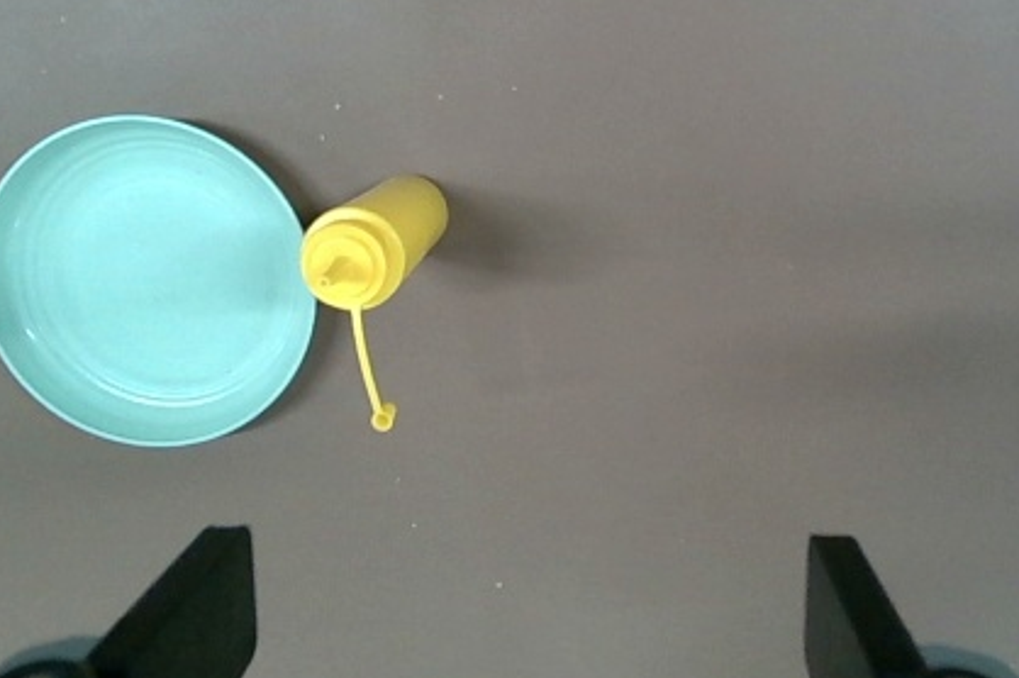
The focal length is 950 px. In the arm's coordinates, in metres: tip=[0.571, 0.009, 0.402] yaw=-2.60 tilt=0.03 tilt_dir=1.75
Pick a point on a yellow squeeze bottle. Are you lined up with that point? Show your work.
Yellow squeeze bottle: pixel (364, 245)
Where the gripper would land: (583, 216)
Gap right in the picture ≈ -0.093 m
Gap up in the picture ≈ 0.010 m, after correcting for the viewing angle (in raw pixels, the point is below the landing spot)
Picture right, in the arm's axes = (cos(yaw), sin(yaw)) = (cos(-2.60), sin(-2.60)) = (-0.857, -0.516)
Picture up, in the arm's axes = (-sin(yaw), cos(yaw)) = (0.516, -0.857)
Move = gap right × picture right + gap up × picture up = -0.093 × (-0.857, -0.516) + 0.010 × (0.516, -0.857) = (0.085, 0.039) m
Goal = tip + move = (0.571, 0.009) + (0.085, 0.039) = (0.656, 0.048) m
Distance to move = √(0.085² + 0.039²) = 0.094 m
Lined up (within 0.02 m)? 0.094 ≥ 0.02, so no
